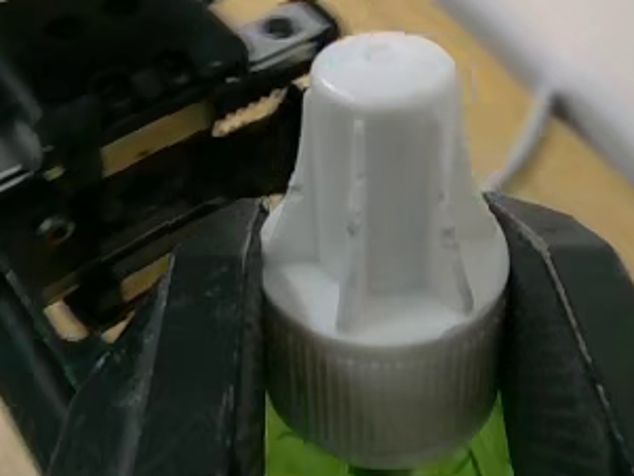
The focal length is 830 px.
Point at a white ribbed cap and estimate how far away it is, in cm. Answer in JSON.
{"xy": [384, 251], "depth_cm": 7.7}
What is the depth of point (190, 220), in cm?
14.7
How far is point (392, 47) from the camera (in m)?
0.080
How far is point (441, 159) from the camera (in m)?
0.076
